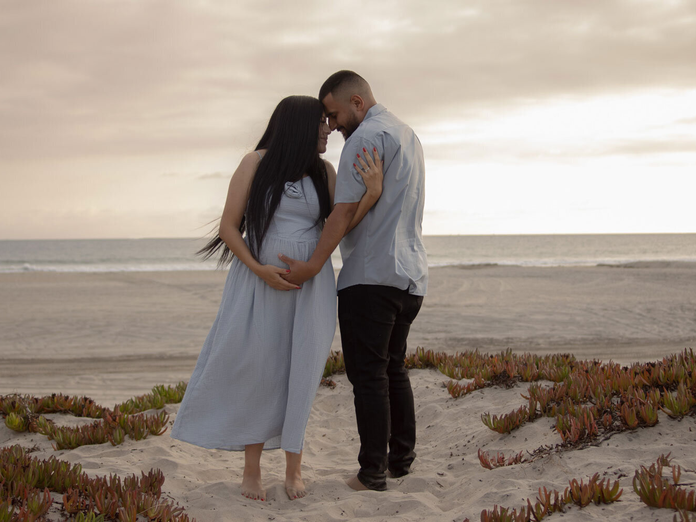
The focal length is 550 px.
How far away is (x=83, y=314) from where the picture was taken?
14.4m

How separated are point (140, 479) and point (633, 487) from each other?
2890mm

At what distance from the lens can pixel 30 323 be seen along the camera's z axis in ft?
42.1

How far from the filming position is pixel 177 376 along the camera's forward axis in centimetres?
827

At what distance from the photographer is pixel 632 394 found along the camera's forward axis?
155 inches

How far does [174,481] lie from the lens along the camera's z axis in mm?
3907

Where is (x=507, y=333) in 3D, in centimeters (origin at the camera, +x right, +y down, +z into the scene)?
(331, 150, 1133)

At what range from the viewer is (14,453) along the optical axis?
3749mm

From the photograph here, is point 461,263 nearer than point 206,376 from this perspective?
No

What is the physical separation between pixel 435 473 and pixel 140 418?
8.70ft

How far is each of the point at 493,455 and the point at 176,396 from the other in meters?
3.53

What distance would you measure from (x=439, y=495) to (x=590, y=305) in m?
13.0

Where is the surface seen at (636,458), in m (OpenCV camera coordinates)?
(1.76, 1.21, 3.31)

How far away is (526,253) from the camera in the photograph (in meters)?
61.9

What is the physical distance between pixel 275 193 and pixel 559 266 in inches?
1305

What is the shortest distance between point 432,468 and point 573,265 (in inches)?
1409

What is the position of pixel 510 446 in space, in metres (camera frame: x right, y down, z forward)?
(1.23, 1.40, 4.12)

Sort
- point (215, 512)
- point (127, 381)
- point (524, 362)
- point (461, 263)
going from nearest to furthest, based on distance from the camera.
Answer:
point (215, 512), point (524, 362), point (127, 381), point (461, 263)

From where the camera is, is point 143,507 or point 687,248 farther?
point 687,248

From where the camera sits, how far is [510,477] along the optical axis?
350cm

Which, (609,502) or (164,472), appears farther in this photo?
(164,472)

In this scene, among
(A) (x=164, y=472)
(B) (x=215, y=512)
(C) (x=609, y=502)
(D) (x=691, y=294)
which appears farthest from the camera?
(D) (x=691, y=294)

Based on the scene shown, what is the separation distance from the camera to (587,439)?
3656 mm
